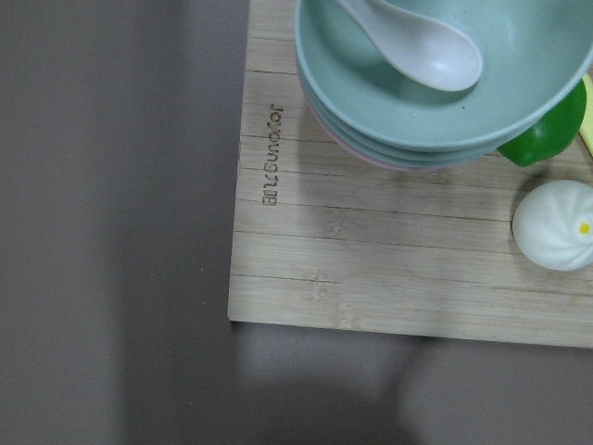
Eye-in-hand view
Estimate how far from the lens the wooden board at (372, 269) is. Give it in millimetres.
307 millimetres

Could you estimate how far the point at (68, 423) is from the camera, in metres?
0.322 metres

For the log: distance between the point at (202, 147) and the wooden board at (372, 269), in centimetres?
15.1 centimetres

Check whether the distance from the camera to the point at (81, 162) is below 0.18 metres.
no

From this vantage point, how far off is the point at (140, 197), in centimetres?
31.5 centimetres

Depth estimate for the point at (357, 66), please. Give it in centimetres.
24.4 centimetres

